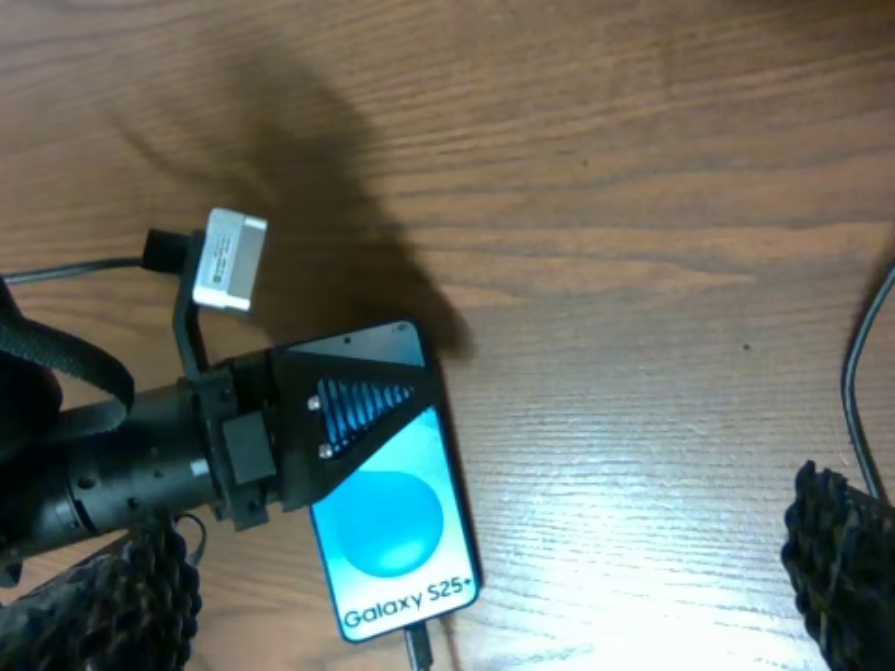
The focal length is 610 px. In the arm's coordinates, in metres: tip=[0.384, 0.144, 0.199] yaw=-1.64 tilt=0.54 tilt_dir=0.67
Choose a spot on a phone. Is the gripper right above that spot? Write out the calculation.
Phone: pixel (392, 519)
Going straight down, the gripper lands at: (636, 393)
Offset right in the picture ≈ -0.119 m
Offset up in the picture ≈ -0.070 m
Picture right, in the arm's axes = (cos(yaw), sin(yaw)) = (cos(-1.64), sin(-1.64)) = (-0.069, -0.998)
Picture up, in the arm's axes = (-sin(yaw), cos(yaw)) = (0.998, -0.069)
Move = offset right * picture right + offset up * picture up = -0.119 * (-0.069, -0.998) + (-0.070) * (0.998, -0.069) = (-0.062, 0.124) m
New position = tip + move = (0.384, 0.144) + (-0.062, 0.124) = (0.322, 0.268) m
Length of the move = sqrt((-0.062)^2 + 0.124^2) = 0.139 m
Lined up (within 0.02 m)? 0.139 >= 0.02, so no
